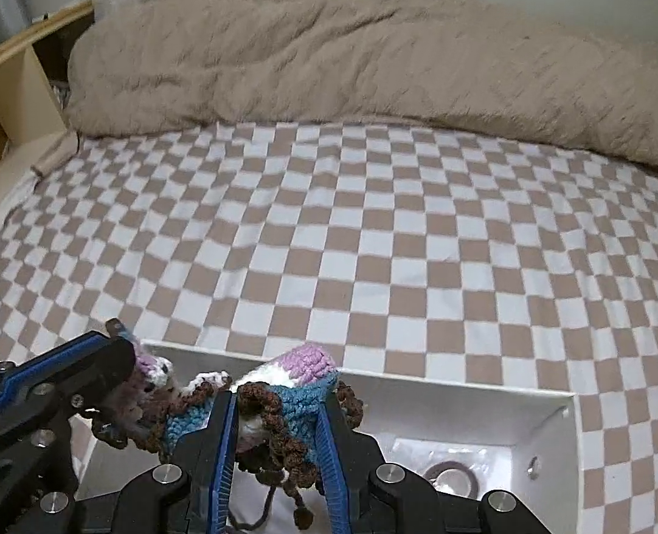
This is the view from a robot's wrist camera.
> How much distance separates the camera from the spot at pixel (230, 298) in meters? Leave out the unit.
0.397
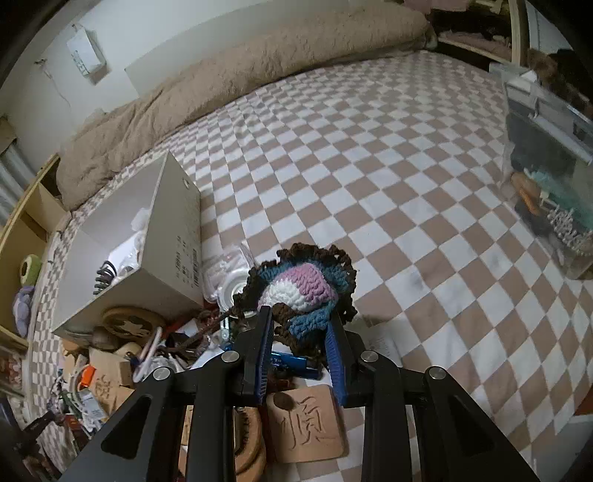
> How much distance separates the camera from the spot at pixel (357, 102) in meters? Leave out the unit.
0.448
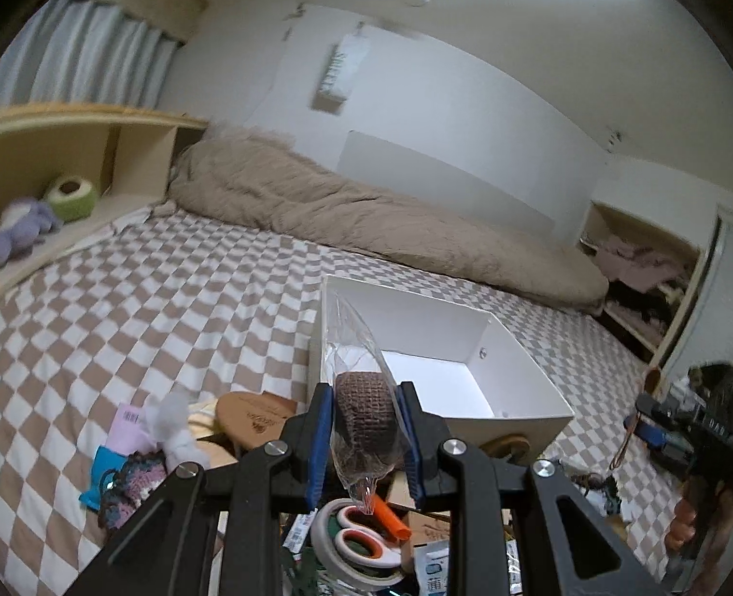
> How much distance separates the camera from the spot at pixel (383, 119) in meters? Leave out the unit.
1.068
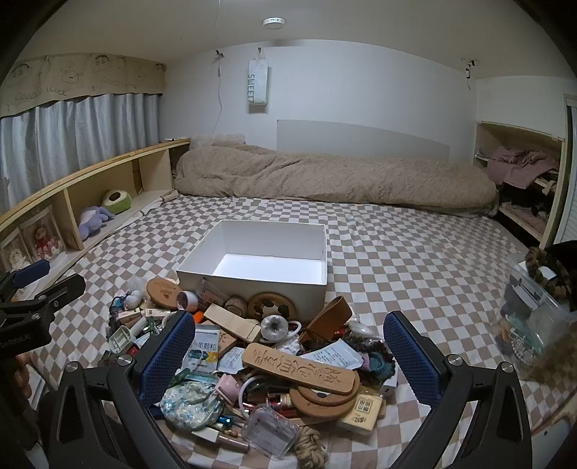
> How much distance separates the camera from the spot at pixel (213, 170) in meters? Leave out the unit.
1.090
